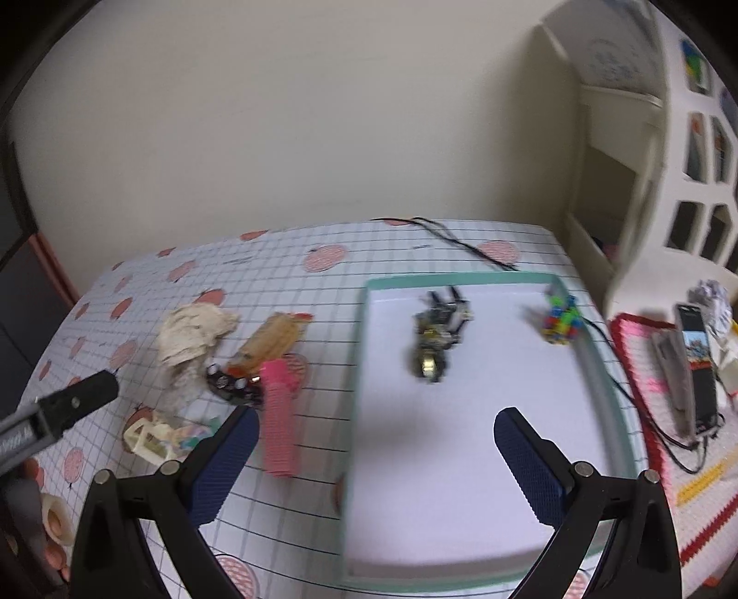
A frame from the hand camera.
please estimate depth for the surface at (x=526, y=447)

Approximately 7.6cm.

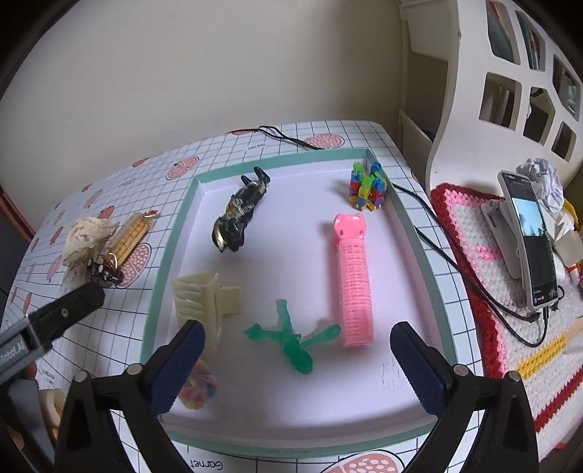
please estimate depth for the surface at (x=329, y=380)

Approximately 14.0cm.

